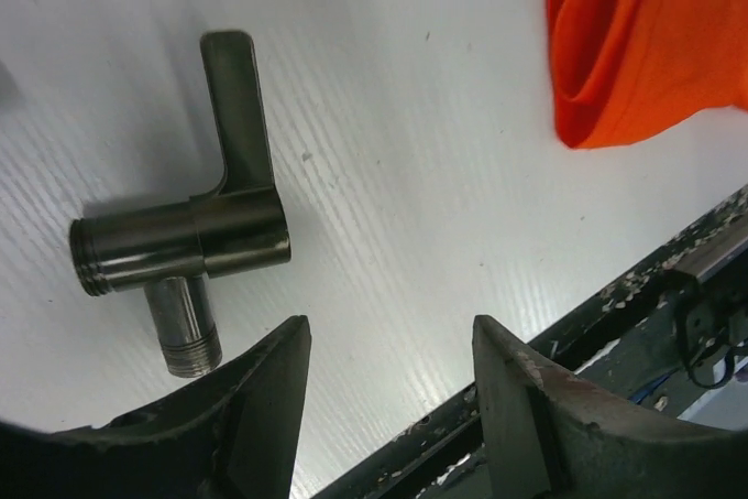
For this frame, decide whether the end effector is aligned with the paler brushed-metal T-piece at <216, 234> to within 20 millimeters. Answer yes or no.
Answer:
no
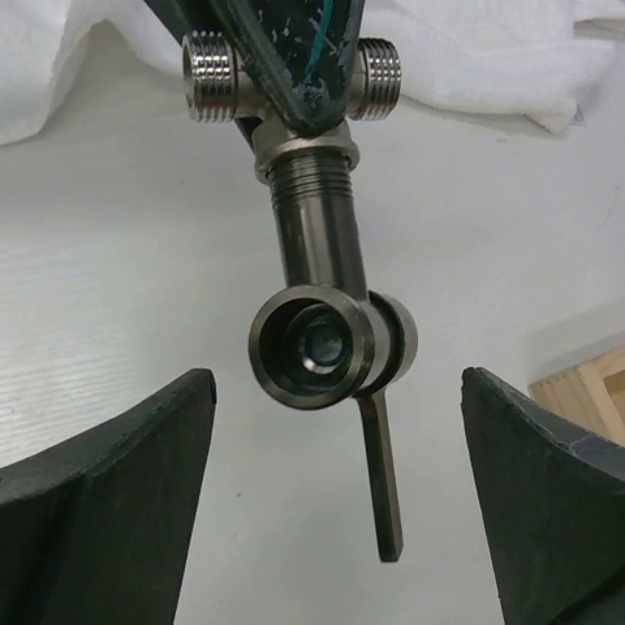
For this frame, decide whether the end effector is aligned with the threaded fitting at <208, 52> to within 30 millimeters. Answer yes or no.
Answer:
no
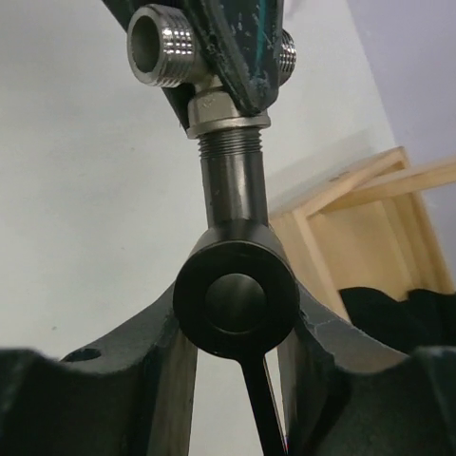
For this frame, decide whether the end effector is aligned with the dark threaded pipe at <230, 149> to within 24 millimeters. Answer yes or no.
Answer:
no
